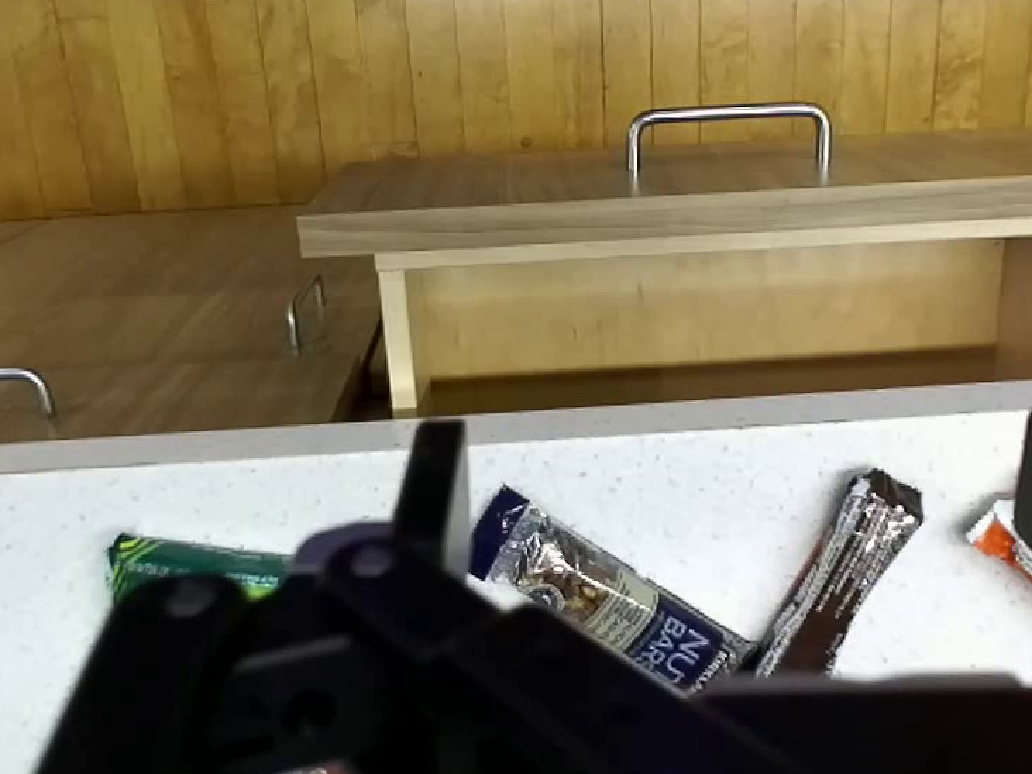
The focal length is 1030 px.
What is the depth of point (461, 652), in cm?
9.2
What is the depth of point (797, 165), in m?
0.53
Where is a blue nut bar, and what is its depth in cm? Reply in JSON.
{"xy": [613, 592], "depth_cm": 47.2}
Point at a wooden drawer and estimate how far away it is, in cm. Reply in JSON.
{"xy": [754, 196], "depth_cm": 47.7}
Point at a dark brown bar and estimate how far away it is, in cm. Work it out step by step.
Pixel: (836, 571)
Edge pixels: (804, 567), (863, 602)
Span in the image = sqrt((863 - 804)**2 + (602 - 567)**2) = 69 px
Physical span ~ 3.0 cm
Depth = focal length * physical span / span in the image = 1030 * 3.0 / 69 = 44.8 cm
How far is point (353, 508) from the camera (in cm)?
47.0
